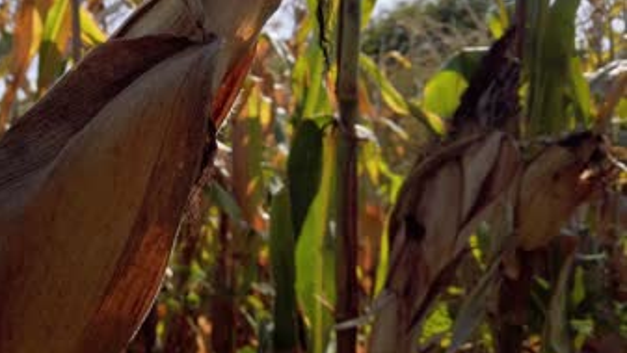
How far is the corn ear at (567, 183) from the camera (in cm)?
94.4
